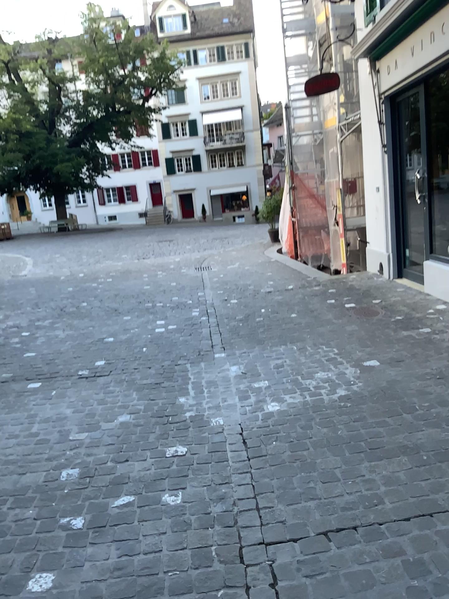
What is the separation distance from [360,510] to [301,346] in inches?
89.9

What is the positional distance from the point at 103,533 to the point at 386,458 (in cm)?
134

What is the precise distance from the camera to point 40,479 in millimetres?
2562

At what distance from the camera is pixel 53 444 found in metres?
2.94

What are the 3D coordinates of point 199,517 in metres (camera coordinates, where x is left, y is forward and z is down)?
(0.11, 2.15, 0.97)

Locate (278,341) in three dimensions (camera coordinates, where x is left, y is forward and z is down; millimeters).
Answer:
(-497, 4512, 442)

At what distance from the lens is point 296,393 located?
3.34m

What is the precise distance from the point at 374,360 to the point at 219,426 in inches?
54.3

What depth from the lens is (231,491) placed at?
2318mm

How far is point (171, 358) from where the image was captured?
4371 millimetres

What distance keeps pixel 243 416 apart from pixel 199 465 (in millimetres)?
604

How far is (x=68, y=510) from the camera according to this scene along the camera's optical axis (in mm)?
2270

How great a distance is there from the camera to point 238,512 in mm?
2156

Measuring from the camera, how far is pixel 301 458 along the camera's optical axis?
2518 millimetres

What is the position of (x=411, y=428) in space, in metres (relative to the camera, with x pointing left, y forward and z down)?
(-1.00, 2.65, 0.72)

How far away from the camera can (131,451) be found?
2.76m

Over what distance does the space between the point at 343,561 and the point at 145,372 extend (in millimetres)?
2543
